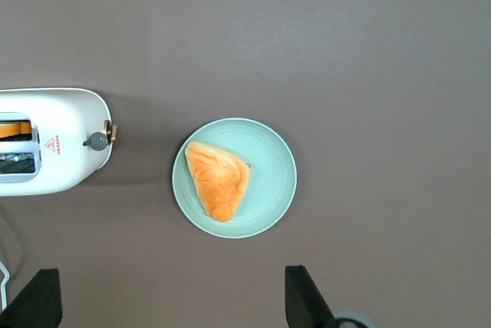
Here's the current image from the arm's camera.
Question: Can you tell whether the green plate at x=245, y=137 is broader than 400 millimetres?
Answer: No.

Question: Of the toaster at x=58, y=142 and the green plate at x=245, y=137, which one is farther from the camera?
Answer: The green plate.

